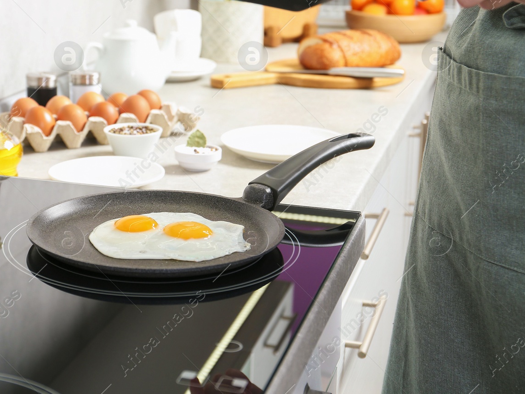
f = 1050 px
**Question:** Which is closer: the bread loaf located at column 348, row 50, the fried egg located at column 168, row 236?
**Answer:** fried egg

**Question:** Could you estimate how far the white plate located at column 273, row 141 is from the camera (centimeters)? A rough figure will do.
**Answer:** 148

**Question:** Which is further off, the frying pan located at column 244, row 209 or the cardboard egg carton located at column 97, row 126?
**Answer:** cardboard egg carton

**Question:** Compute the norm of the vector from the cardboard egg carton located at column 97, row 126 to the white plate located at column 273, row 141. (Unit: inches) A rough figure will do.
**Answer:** 10

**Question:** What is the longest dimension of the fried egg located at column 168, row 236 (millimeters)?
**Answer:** 153

